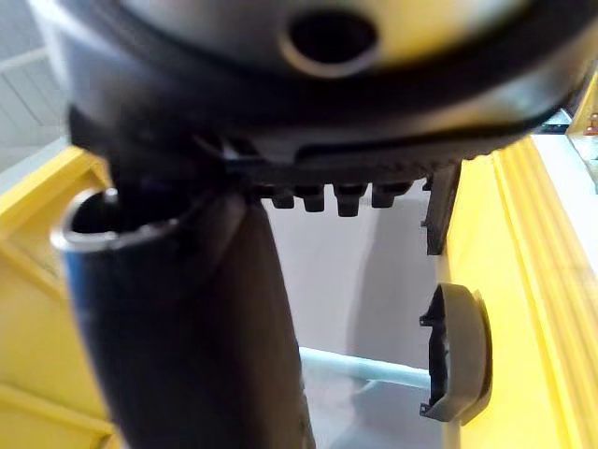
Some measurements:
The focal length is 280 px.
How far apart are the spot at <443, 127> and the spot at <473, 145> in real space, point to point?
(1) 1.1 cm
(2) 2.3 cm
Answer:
(1)
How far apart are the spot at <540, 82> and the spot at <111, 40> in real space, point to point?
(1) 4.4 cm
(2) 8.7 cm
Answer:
(2)
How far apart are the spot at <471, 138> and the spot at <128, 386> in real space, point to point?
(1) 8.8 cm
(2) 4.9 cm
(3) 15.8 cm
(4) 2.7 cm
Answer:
(1)
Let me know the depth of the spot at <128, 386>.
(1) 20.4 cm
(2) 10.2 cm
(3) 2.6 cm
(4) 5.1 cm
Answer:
(4)
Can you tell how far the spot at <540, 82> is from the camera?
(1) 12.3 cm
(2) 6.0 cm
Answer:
(2)
